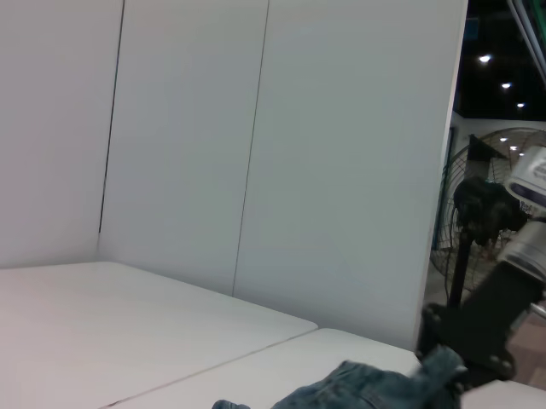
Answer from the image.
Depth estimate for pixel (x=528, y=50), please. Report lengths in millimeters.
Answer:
5778 mm
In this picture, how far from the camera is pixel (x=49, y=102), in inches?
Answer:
43.8 in
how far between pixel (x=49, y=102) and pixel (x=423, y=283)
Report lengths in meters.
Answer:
0.841 m
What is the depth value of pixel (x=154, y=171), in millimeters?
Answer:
1206 mm
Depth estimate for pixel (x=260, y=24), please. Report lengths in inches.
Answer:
42.3 in
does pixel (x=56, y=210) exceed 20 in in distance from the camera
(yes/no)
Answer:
yes
